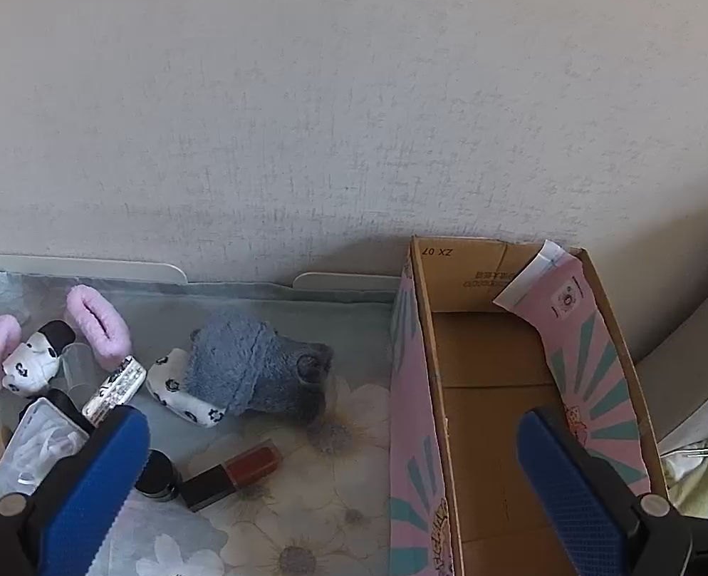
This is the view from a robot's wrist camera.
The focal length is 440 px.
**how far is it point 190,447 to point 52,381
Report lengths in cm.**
13.6 cm

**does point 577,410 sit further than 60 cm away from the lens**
no

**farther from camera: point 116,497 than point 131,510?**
no

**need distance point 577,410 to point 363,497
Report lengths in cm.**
19.7 cm

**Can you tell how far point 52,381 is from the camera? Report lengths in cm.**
30.1 cm

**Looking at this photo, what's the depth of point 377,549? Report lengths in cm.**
28.5 cm

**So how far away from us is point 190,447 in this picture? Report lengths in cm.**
30.6 cm

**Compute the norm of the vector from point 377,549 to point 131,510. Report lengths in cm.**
18.5 cm

